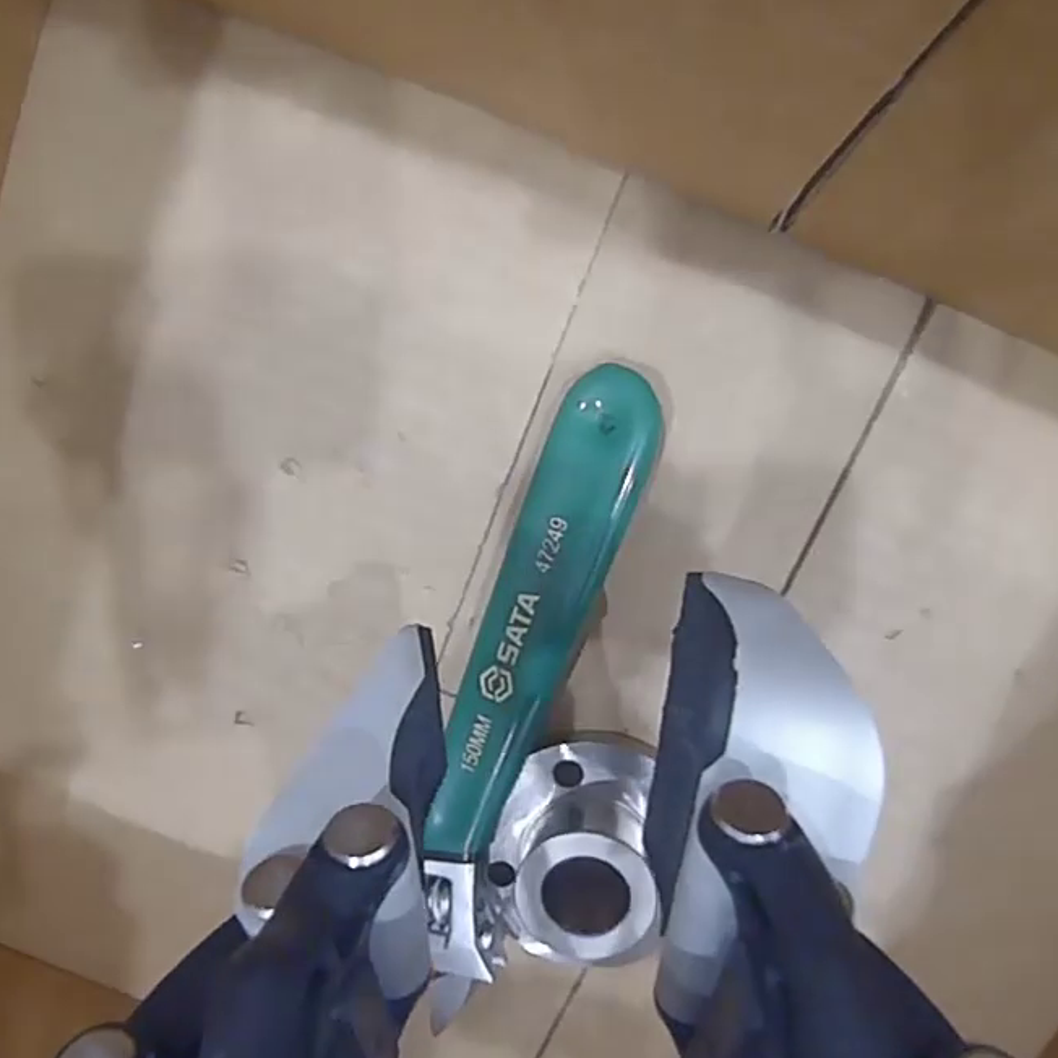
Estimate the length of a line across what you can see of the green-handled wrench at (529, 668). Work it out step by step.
Actual span ≈ 2.0 cm
Edges: (471, 650), (563, 680)
Span in pixels = √((563 − 471)² + (680 − 650)²) = 97 px
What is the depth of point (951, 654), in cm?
16.1
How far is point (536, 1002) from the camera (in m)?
0.191
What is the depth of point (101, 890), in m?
0.189
